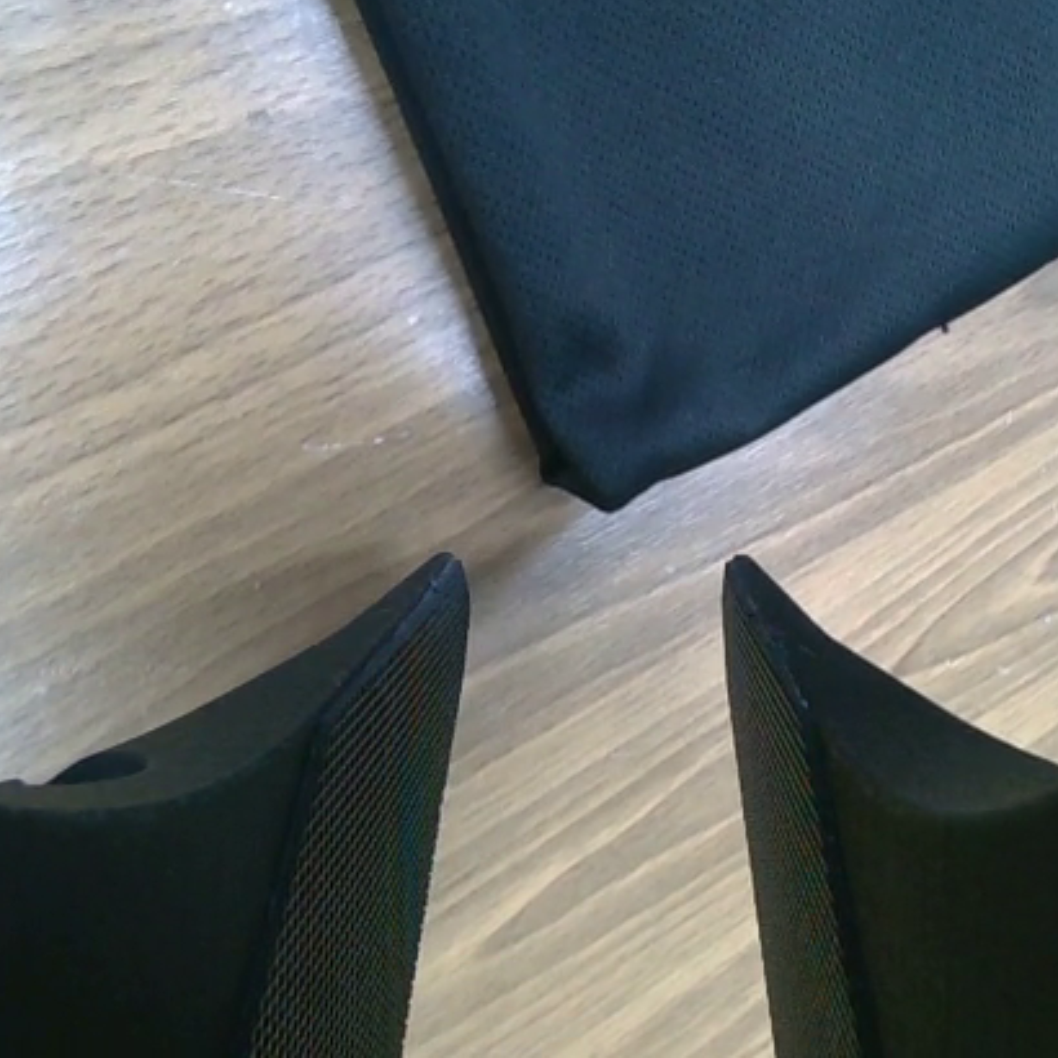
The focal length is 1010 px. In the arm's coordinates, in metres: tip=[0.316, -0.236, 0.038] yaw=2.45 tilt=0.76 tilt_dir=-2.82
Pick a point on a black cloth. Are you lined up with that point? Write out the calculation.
Black cloth: at (759, 91)
Where the gripper would land if it went straight down: (533, 533)
Offset right in the picture ≈ 0.034 m
Offset up in the picture ≈ 0.070 m
Picture right, in the arm's axes = (cos(yaw), sin(yaw)) = (cos(2.45), sin(2.45)) = (-0.770, 0.638)
Picture up, in the arm's axes = (-sin(yaw), cos(yaw)) = (-0.638, -0.770)
Move = offset right · picture right + offset up · picture up = 0.034 · (-0.770, 0.638) + 0.070 · (-0.638, -0.770) = (-0.071, -0.032) m
New position = tip + move = (0.316, -0.236) + (-0.071, -0.032) = (0.245, -0.268) m
Length of the move = √((-0.071)² + (-0.032)²) = 0.078 m
Lined up (within 0.02 m)? 0.078 ≥ 0.02, so no
